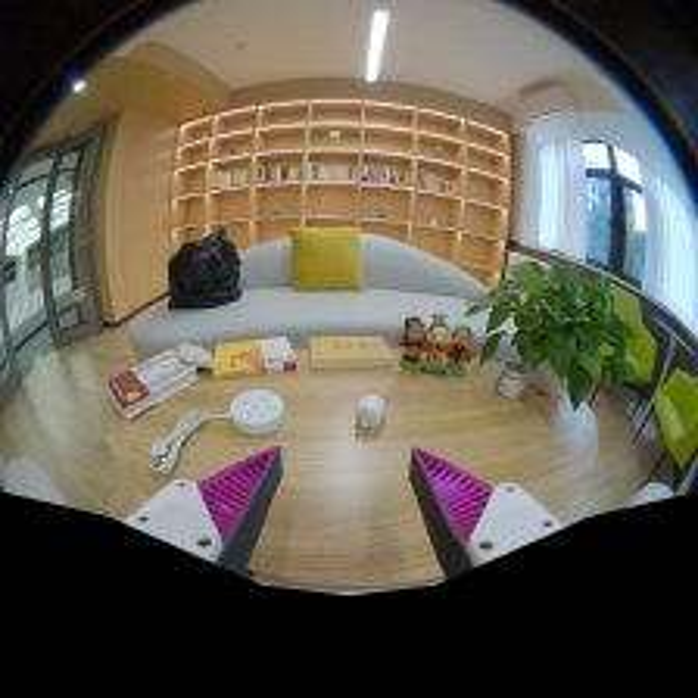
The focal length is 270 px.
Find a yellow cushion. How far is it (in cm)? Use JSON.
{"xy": [322, 257], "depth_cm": 139.9}
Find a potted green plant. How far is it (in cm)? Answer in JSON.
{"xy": [565, 322], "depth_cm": 42.5}
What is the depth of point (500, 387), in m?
0.577
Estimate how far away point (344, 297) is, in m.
1.343
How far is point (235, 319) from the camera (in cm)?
102.4
